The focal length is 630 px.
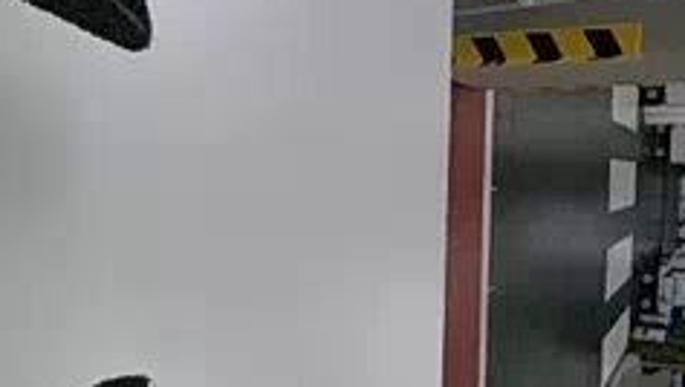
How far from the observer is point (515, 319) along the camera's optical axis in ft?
11.871

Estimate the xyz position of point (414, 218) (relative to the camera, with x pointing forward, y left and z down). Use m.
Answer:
(0.537, -0.063, 0.021)

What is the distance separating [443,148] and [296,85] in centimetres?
22.4

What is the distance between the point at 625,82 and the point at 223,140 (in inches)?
97.62

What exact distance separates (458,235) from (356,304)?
7.974 ft

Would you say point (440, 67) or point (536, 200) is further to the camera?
point (536, 200)

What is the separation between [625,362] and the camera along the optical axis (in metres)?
7.439

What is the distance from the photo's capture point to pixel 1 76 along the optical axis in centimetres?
24.6

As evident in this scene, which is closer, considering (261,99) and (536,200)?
(261,99)

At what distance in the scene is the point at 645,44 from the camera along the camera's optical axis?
1.850 metres

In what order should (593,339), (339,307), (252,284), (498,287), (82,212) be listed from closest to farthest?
(82,212) → (252,284) → (339,307) → (498,287) → (593,339)

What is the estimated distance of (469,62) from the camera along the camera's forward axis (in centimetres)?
219.7

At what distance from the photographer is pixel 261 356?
377 millimetres

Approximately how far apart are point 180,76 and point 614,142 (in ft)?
22.027

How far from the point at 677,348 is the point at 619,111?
3.463 meters

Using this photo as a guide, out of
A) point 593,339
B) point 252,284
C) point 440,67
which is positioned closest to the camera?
point 252,284

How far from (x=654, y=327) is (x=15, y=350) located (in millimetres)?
9561

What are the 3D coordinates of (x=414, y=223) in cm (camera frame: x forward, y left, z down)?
(53.7, -6.3, 2.6)

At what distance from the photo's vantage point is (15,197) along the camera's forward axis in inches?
9.90

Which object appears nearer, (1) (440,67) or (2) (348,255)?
(2) (348,255)

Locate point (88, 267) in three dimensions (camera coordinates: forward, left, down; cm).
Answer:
(27.8, 10.8, 3.2)

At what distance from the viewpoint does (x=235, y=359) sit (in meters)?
0.358

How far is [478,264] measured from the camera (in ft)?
10.013
